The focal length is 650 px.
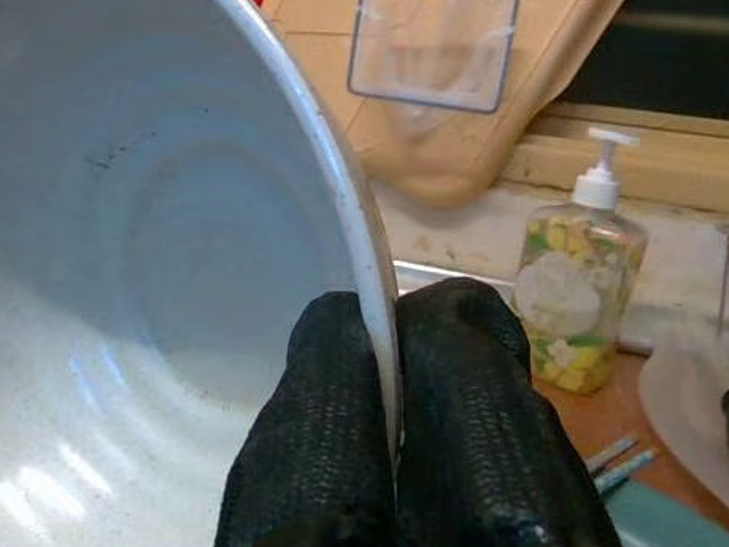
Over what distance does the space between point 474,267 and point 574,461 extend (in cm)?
54.4

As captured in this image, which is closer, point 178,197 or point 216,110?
point 216,110

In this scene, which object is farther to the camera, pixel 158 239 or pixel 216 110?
pixel 158 239

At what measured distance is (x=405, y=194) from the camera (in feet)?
1.926

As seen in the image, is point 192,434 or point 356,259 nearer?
point 356,259

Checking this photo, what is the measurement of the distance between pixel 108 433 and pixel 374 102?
0.446m

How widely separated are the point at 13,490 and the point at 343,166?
0.152m

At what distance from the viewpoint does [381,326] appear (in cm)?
7.9

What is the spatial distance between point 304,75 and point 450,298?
0.034m

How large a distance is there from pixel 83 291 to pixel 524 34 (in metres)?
0.464

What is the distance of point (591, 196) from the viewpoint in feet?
1.480

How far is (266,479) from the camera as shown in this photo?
0.061 m

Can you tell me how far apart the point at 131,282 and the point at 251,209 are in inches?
2.19

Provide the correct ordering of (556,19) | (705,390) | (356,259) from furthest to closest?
(556,19), (705,390), (356,259)

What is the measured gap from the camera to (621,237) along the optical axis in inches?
17.27

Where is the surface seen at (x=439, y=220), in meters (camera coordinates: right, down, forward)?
(0.069, -0.050, 0.600)

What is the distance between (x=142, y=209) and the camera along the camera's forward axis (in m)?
0.166

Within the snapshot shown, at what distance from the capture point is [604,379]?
1.569ft

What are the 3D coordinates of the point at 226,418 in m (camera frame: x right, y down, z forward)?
(-0.037, 0.039, 0.169)

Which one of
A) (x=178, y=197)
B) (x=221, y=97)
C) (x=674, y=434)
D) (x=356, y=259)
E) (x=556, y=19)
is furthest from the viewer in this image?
(x=556, y=19)

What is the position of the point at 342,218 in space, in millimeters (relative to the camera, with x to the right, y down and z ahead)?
(-3, -7, 80)

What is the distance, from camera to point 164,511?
16.7 cm

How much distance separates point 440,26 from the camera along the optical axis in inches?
20.40
